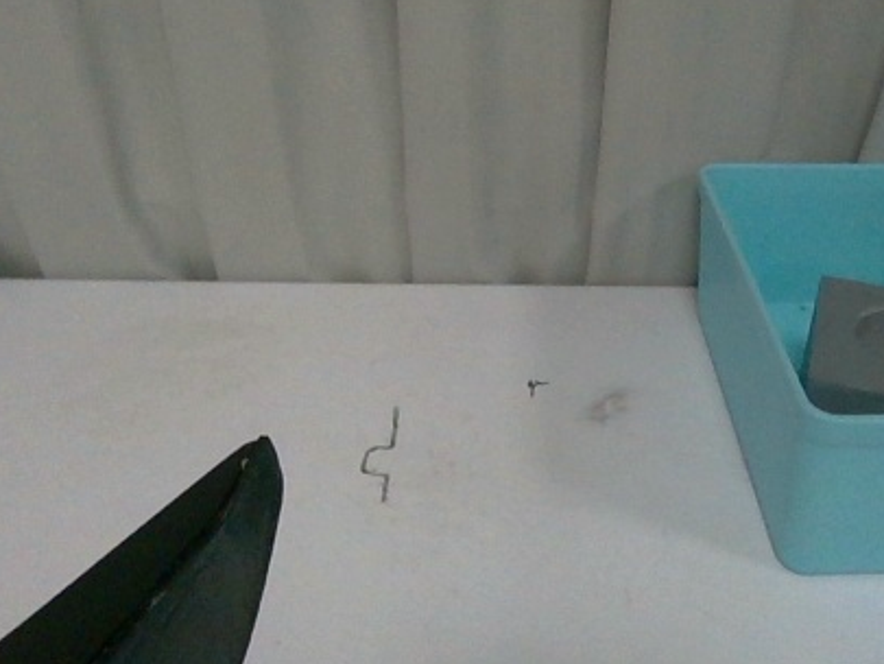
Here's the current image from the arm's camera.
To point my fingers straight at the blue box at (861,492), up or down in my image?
down

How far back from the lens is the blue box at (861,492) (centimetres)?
36.6 cm

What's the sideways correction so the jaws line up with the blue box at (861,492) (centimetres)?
right by 12.7 cm

